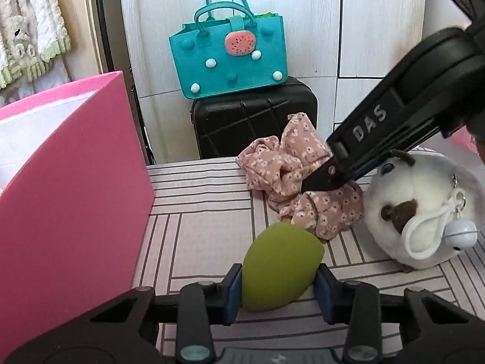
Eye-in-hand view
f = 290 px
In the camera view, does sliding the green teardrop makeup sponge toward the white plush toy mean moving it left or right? Right
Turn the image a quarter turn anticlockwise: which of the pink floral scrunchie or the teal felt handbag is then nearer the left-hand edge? The teal felt handbag
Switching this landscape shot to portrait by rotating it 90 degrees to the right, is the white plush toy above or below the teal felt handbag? Below
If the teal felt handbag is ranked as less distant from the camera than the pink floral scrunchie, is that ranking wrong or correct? Wrong
